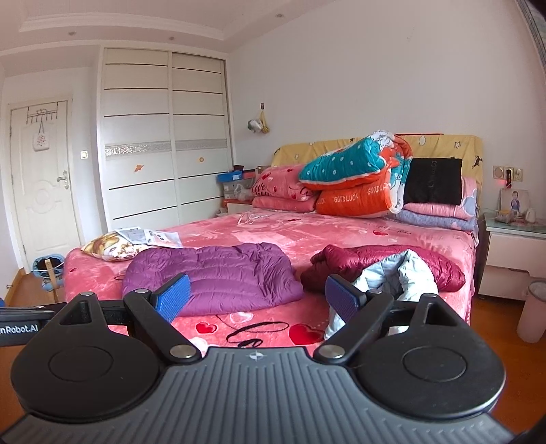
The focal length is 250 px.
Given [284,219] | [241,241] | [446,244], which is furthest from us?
[284,219]

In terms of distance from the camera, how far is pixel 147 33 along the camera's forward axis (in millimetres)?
1881

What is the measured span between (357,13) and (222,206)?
8.194 ft

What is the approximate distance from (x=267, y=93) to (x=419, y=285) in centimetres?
251.2

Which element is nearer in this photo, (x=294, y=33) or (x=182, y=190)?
(x=294, y=33)

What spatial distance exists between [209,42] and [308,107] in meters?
1.503

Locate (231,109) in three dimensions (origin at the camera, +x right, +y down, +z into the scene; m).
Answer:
(-0.436, -1.364, 2.853)

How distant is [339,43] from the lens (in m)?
1.693

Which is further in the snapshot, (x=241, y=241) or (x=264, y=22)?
(x=264, y=22)

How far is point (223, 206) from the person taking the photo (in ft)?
9.755

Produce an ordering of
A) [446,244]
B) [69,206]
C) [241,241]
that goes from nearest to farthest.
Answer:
[446,244], [241,241], [69,206]

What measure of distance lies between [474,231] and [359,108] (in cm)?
126.1

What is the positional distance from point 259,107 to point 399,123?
4.979 feet

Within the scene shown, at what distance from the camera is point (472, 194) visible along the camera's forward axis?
1.031 metres

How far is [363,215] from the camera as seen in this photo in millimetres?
1375

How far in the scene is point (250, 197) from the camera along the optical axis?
2541 mm

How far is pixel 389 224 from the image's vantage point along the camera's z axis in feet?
4.291

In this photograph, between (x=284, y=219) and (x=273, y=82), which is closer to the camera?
(x=284, y=219)

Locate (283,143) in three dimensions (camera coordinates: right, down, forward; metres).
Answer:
(0.152, -0.770, 2.426)

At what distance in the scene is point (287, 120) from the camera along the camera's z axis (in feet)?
7.591

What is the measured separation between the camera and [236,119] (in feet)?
9.305

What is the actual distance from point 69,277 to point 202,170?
2096 mm

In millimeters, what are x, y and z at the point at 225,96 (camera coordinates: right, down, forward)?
(-518, -1549, 2862)
